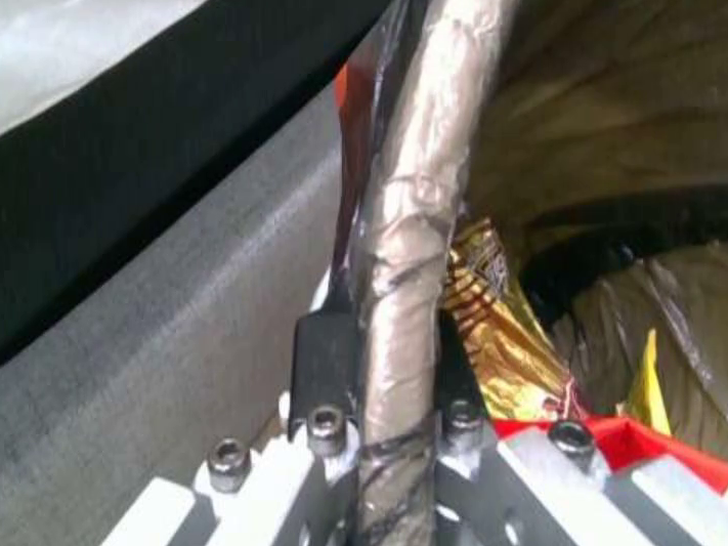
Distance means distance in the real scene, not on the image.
How far off is the point at (155,162) from the point at (112,396)?
Answer: ~10.6cm
Looking at this photo, what's the depth of the point at (218,241)?
Answer: ~31.7cm
Camera-to-point at (155,162) range?
Answer: ~29.0cm
What depth would a depth sensor at the camera report for the point at (108,131)?
Answer: ~25.6cm
Would you say the point at (54,430) lies more than 60cm from where the camera is? True or false?
Answer: false
what depth is the point at (92,157) at
Answer: ~25.3cm
Tell me the distance from the viewpoint to the point at (112,396).
Answer: ~26.7cm
